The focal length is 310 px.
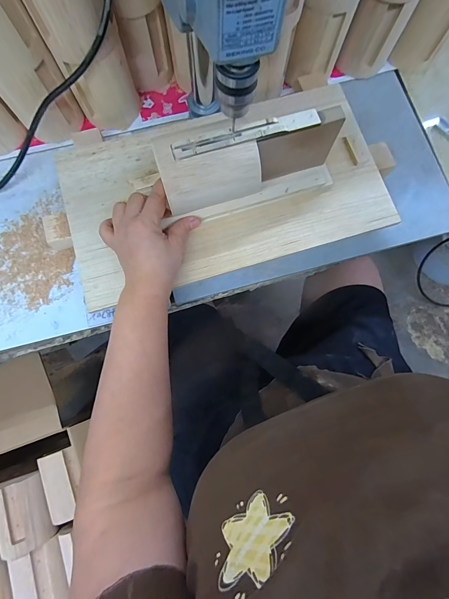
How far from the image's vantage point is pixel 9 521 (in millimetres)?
458

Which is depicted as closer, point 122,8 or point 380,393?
point 380,393

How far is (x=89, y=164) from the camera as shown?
1.266ft

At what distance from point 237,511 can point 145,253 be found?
22.6 cm

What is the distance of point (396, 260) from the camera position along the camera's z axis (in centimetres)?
106.3

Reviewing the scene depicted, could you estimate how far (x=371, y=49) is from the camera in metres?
0.412

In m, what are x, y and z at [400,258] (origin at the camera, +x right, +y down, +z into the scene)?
(0.605, -0.141, 1.053)

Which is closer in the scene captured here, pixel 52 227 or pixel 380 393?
pixel 380 393

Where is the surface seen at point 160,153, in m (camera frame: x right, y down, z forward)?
(-0.061, -0.139, 0.292)

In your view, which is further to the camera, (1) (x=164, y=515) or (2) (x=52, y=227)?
(2) (x=52, y=227)

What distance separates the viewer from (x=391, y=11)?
36.6 cm

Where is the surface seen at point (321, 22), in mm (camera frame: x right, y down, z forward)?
(113, -323, 357)

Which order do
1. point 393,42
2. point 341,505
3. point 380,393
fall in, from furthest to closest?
1. point 393,42
2. point 380,393
3. point 341,505

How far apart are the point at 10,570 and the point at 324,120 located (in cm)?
73.9

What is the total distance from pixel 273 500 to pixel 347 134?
16.11 inches

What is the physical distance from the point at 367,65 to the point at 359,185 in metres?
0.198

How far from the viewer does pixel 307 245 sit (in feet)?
1.190

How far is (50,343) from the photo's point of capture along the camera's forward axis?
0.411 m

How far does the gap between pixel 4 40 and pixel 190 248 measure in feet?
0.869

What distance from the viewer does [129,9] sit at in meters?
0.340

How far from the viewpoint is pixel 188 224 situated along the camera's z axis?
1.139 feet

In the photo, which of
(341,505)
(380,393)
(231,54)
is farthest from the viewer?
(380,393)

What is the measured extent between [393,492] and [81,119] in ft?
1.696
